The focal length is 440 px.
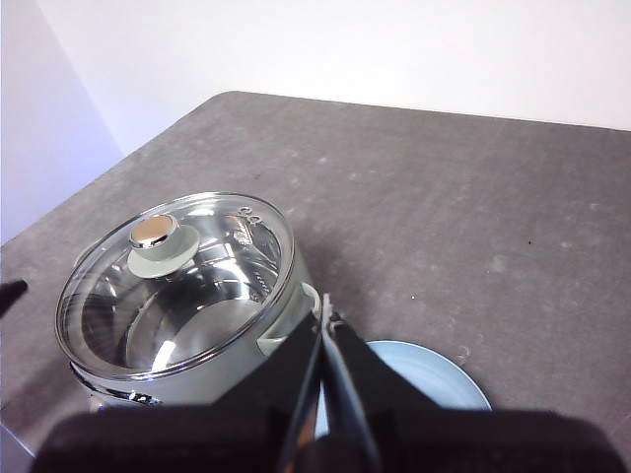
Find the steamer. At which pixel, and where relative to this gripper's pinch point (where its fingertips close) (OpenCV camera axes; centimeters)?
(178,297), offset (-17.1, 4.7, 39.3)

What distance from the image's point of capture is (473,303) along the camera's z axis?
50.7 cm

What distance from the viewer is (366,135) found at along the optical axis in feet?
2.670

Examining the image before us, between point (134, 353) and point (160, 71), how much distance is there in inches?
36.96

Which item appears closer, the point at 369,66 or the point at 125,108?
the point at 369,66

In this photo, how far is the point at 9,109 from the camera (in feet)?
4.276

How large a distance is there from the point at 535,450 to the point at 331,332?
0.207 ft

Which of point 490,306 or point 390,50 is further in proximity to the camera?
point 390,50

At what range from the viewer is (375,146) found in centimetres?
78.3

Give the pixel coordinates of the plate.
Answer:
(434,378)

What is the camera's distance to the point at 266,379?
88mm

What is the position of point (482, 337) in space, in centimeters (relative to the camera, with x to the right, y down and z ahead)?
(16.9, 10.9, 47.4)

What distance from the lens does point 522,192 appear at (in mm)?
621

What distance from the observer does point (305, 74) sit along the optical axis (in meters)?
0.946

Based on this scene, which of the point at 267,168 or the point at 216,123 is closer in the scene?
the point at 267,168

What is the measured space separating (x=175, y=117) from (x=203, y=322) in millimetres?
927

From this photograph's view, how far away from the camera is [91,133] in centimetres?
150.9

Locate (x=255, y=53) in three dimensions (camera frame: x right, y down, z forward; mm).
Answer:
(-149, -400, 983)

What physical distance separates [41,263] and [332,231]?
0.473 metres
